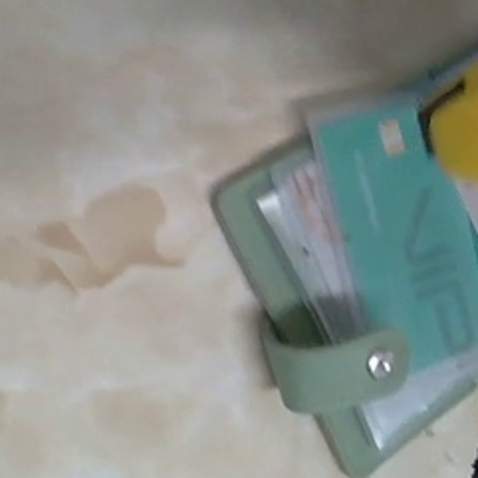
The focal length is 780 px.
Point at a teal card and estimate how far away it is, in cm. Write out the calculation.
Pixel: (419, 266)
Edges: (359, 108), (452, 357)
Size in pixels = √((452 − 359)² + (357 − 108)²) = 266 px
Real size ≈ 8.9 cm
Distance = focal length × real size / size in pixels = 780 × 8.9 / 266 = 26.1 cm
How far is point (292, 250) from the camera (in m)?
0.24
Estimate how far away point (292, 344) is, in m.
0.24
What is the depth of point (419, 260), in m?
0.26
